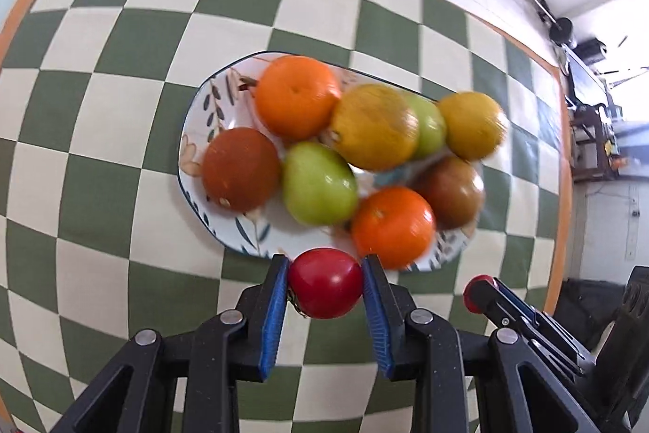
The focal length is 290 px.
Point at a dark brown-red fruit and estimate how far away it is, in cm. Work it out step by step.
Location: (240, 161)
Edge pixels: (215, 201), (266, 137)
Size in pixels = √((266 - 215)² + (201 - 137)²) = 82 px
Real size ≈ 5.1 cm
Depth = focal length · real size / size in pixels = 290 · 5.1 / 82 = 18.0 cm
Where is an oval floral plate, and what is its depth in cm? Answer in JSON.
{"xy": [266, 231], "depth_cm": 21.0}
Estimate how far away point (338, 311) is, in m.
0.116
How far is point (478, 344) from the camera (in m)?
0.063
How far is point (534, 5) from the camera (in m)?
1.647
